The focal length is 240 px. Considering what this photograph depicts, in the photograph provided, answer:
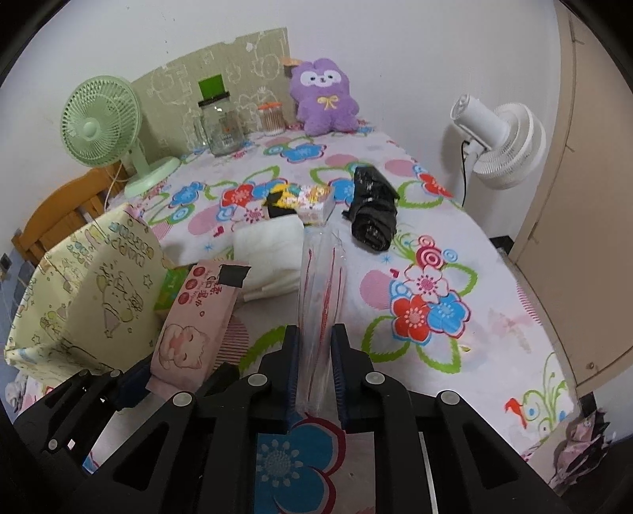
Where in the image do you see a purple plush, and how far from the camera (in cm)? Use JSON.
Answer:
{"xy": [325, 97], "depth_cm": 41.6}

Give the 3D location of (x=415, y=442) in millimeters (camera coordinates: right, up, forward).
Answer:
(27, -45, 48)

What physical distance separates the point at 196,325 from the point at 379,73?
696 millimetres

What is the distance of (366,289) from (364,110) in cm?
58.5

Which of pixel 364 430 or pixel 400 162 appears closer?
pixel 364 430

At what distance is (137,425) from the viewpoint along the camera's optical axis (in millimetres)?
133

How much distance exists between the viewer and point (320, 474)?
111 millimetres

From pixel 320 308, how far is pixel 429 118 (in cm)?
74.6

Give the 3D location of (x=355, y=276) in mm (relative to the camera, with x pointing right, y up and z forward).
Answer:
(36, -5, 208)

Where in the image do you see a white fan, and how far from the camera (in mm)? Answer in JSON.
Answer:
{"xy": [503, 142], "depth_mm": 424}

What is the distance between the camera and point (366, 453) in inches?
4.60

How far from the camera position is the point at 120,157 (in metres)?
0.360

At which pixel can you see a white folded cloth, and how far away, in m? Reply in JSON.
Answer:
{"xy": [269, 249], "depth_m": 0.211}

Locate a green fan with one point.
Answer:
(103,123)

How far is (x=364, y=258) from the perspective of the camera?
0.220 meters

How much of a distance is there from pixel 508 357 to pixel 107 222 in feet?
1.176

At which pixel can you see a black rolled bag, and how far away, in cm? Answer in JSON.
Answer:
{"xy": [374, 206], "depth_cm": 22.5}

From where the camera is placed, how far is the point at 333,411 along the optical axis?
5.49 inches

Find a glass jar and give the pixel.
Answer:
(224, 127)

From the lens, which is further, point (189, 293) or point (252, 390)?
point (189, 293)

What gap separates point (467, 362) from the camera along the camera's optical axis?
143 millimetres

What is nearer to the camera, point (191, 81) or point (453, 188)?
point (191, 81)

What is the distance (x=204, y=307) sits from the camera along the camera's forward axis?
12.5 centimetres
